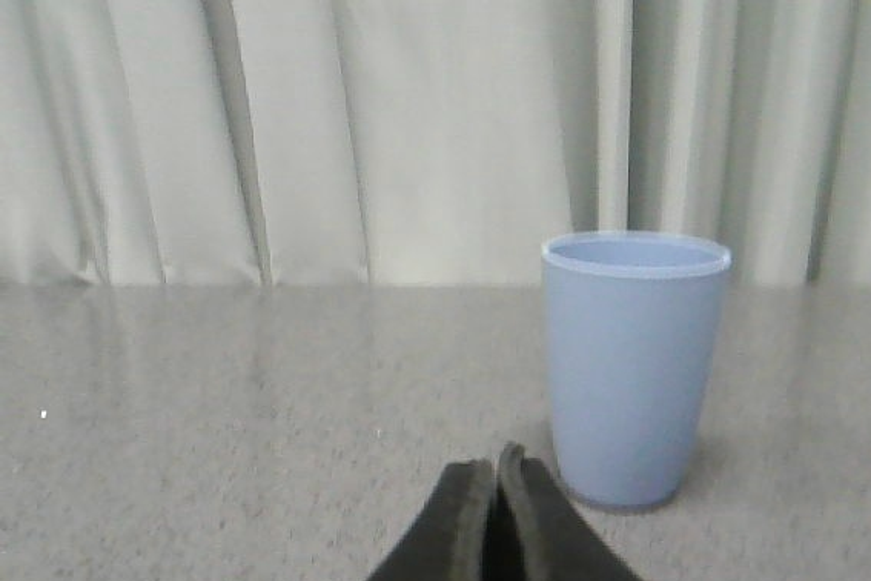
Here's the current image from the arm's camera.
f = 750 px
[request] Give me a length estimate for the blue cup seen at column 633, row 365. Report lengths in mm.
[reply] 127 millimeters
[request] What's the range from the camera to the blue cup seen at column 633, row 365? Report lengths in mm.
[reply] 297 millimeters
[request] For a 50 millimeters opening, is the blue cup seen at column 633, row 365 narrow enough? (Y/N)
[reply] N
